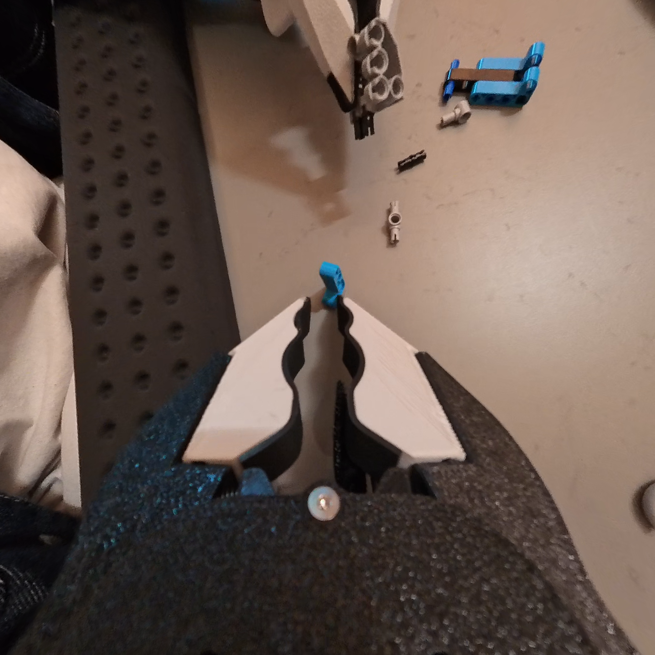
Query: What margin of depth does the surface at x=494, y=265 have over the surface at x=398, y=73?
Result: 39 millimetres
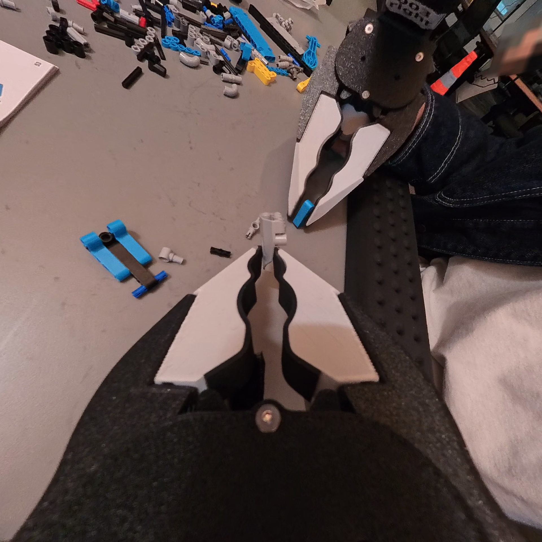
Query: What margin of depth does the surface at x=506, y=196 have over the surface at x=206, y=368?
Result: 167 millimetres
